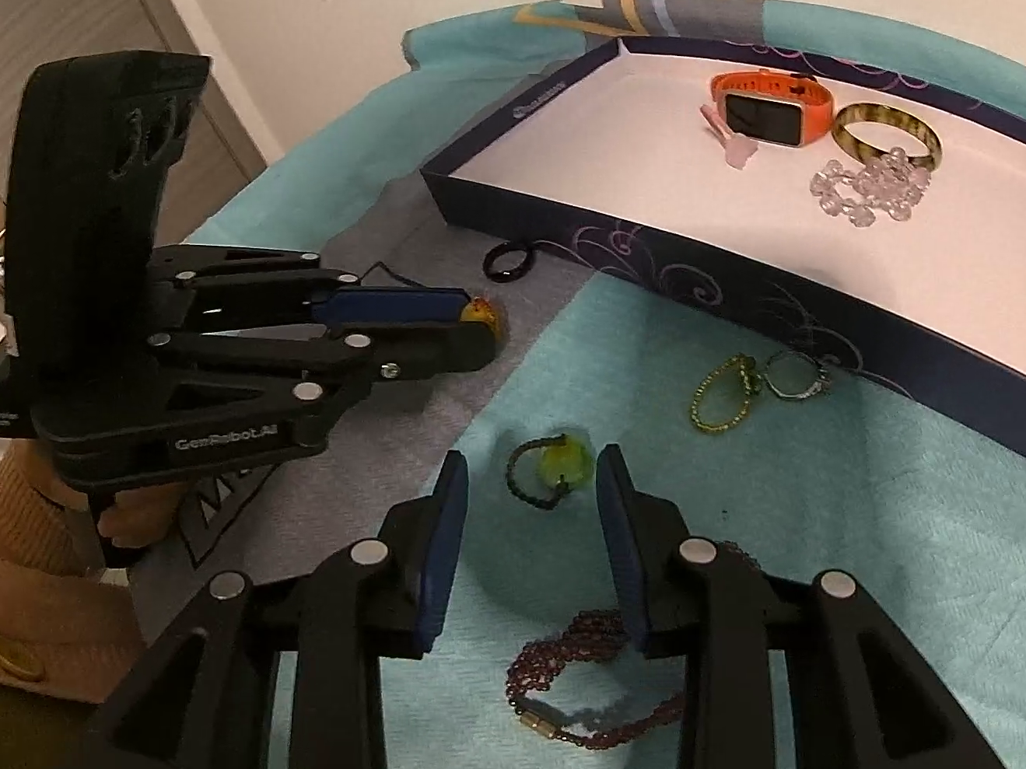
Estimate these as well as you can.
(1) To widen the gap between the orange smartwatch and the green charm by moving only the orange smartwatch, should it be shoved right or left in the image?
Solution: right
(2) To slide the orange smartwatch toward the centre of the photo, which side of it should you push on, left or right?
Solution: right
